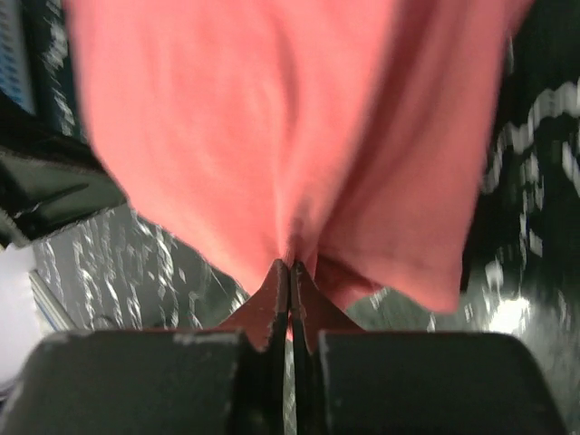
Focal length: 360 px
the spot at pixel (145,281) z-depth (metres): 0.35
the spot at pixel (192,58) depth (metres): 0.19
less depth (the spot at pixel (33,144) vs the spot at pixel (18,304)): spot at pixel (33,144)
range to the spot at pixel (275,19) (metres): 0.16
more remote of the spot at pixel (233,323) and the spot at pixel (58,95): spot at pixel (58,95)
distance the spot at pixel (192,58) to the spot at pixel (33,144) (metres): 0.13
